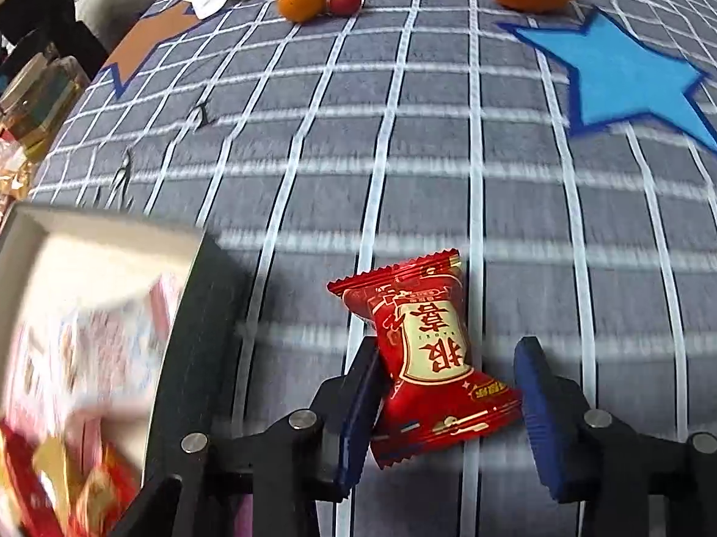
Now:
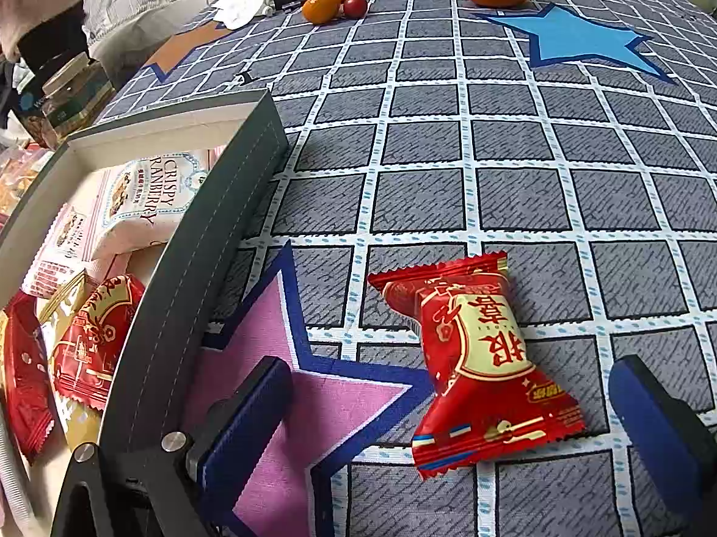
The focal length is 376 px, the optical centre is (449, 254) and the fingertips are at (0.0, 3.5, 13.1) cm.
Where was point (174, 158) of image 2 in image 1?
[113, 314]
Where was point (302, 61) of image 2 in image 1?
[271, 96]
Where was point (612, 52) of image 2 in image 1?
[668, 107]
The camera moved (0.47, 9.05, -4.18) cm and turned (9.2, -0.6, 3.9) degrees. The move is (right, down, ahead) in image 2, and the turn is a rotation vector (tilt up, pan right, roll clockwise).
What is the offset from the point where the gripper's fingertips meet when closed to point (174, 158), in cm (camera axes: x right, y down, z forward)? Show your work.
In image 1: (113, 314)
Lens distortion: too large to triangulate
Depth by eye: about 13.6 cm
Right of the camera: about -12.8 cm
Down from the camera: about -4.4 cm
From the fingertips = (right, down, depth) - fingertips = (-12.8, -4.4, 13.6) - (0.0, 3.5, 13.1) = (-12.8, -7.9, 0.5) cm
Between the fingers? no
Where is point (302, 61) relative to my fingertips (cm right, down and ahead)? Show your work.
In image 1: (271, 96)
Lens distortion: too large to triangulate
Depth by eye: about 23.8 cm
Right of the camera: about -10.9 cm
Down from the camera: about -14.3 cm
From the fingertips = (right, down, depth) - fingertips = (-10.9, -14.3, 23.8) - (0.0, 3.5, 13.1) = (-10.9, -17.8, 10.7) cm
Between the fingers? no
